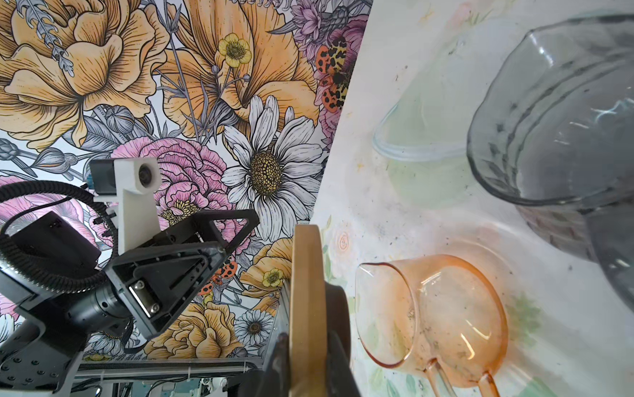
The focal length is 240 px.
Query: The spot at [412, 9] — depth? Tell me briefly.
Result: Close to 39.2 cm.
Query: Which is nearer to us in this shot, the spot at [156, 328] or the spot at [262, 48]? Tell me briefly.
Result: The spot at [156, 328].
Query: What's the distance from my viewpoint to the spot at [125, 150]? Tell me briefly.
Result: Depth: 50.2 cm.
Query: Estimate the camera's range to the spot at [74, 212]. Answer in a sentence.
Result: It's roughly 49.9 cm from the lens.
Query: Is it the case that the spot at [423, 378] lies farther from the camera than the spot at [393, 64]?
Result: no
